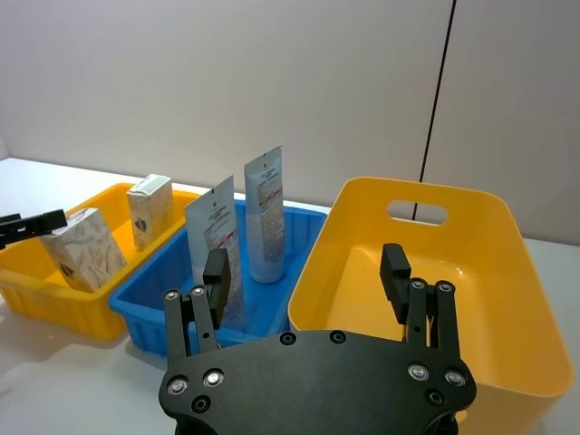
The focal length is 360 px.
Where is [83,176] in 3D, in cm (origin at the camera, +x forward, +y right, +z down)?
(75.8, -44.5, -8.5)

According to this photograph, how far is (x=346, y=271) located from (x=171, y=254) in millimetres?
218

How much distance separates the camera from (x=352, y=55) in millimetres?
498

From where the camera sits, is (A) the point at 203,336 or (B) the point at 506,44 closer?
(A) the point at 203,336

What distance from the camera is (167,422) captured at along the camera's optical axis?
30.8 cm

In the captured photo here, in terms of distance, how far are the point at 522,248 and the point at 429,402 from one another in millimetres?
290

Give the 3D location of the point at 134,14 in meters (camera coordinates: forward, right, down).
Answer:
(0.576, -0.256, -0.330)

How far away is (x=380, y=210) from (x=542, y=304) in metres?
0.225

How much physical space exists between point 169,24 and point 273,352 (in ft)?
1.976

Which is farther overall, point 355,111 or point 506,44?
point 355,111

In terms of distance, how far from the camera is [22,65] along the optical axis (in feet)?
2.333

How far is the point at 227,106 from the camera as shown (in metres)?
0.609

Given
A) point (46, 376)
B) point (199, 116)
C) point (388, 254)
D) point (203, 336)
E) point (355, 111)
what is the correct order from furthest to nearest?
1. point (199, 116)
2. point (355, 111)
3. point (46, 376)
4. point (388, 254)
5. point (203, 336)

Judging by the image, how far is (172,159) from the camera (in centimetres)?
71.0

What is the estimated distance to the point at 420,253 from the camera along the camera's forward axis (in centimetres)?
47.3

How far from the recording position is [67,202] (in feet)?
2.153

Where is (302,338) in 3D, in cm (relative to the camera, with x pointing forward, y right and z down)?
(12.1, 0.4, 4.2)

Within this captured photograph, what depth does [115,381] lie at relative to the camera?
0.344m

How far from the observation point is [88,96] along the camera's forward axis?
697mm

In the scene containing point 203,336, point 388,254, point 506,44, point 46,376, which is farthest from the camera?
point 506,44

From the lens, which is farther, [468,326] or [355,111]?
[355,111]

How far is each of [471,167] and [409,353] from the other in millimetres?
484

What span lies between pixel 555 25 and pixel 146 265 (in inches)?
21.26
